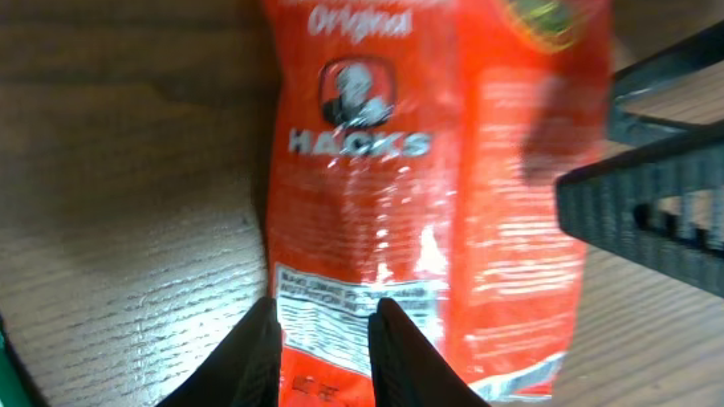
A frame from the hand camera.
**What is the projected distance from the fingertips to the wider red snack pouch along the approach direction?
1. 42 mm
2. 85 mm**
1.

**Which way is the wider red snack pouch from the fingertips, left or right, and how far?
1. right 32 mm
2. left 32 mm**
1.

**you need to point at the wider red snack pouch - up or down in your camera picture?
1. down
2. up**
2.

